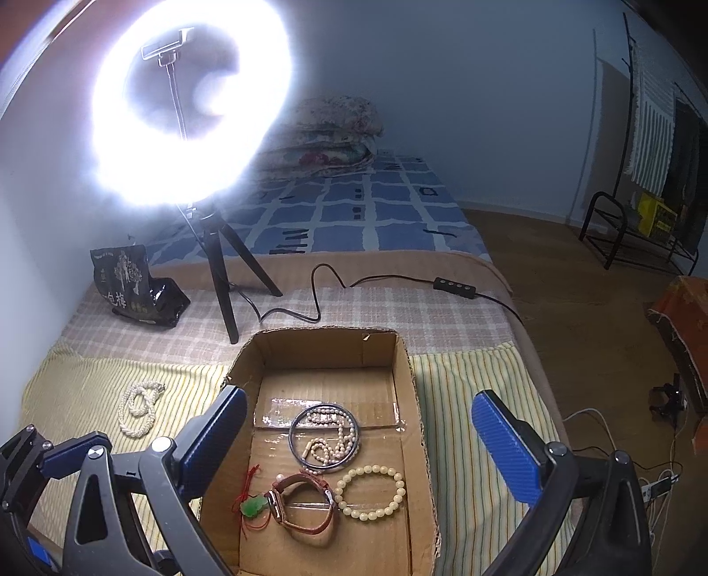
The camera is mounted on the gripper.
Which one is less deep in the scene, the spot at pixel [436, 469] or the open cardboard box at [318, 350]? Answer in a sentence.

From the camera's viewpoint, the closer of the spot at pixel [436, 469] and the open cardboard box at [318, 350] is the spot at pixel [436, 469].

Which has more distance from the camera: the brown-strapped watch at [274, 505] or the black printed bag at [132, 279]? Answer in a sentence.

Ranking the black printed bag at [132, 279] and the brown-strapped watch at [274, 505] by depth, the farther comes out as the black printed bag.

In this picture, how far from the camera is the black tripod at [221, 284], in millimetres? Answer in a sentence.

In camera coordinates, the black tripod at [221, 284] has a depth of 339 millimetres.

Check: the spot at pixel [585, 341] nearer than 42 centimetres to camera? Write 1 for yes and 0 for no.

0

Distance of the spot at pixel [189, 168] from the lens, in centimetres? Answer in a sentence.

Measured from the camera, the spot at pixel [189, 168] is 24.1 centimetres away.

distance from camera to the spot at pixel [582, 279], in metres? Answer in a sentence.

The camera is separated from the spot at pixel [582, 279] by 1.004 metres.

